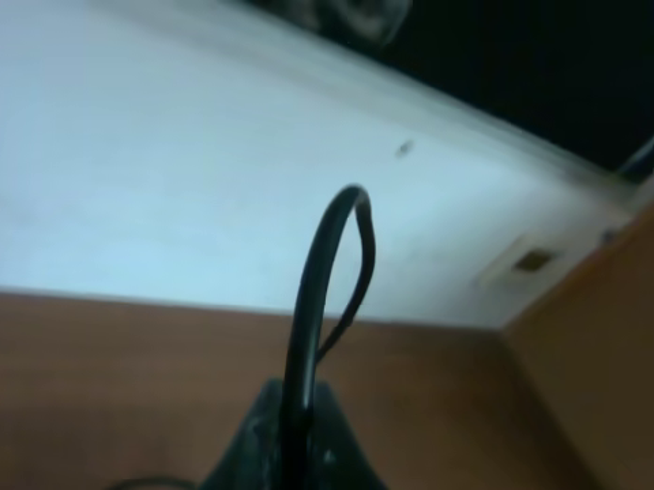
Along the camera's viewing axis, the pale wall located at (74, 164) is 42.4 centimeters out.
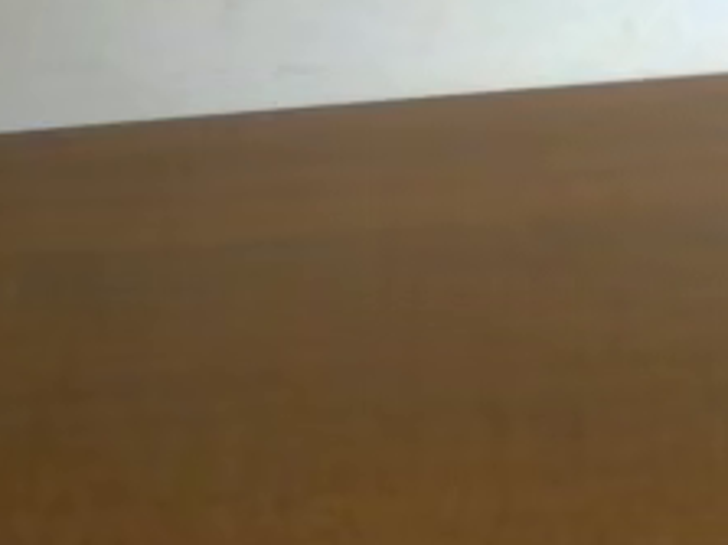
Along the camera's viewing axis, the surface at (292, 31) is 60.2 centimeters out.
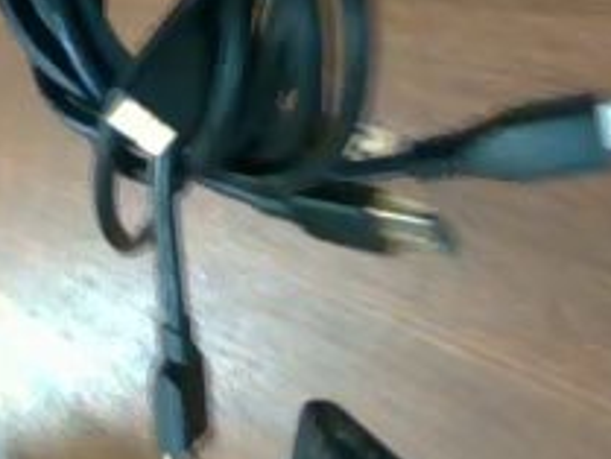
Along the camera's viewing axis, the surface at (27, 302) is 41.2 centimeters out.
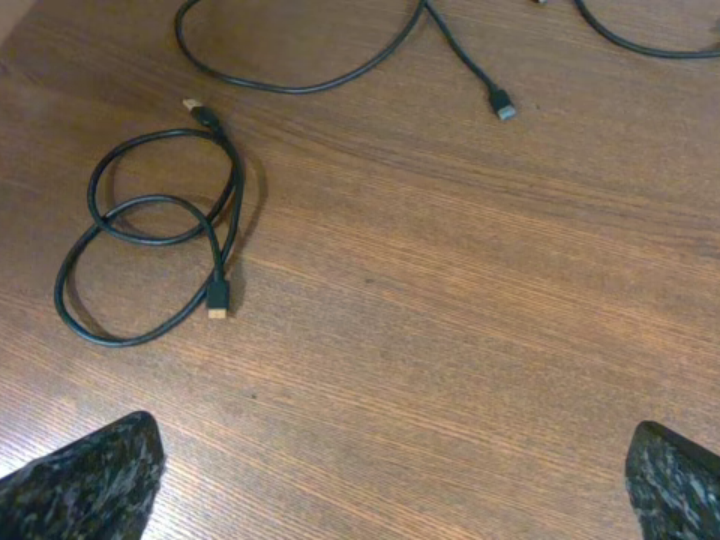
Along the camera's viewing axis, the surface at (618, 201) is 34.8 centimeters out.
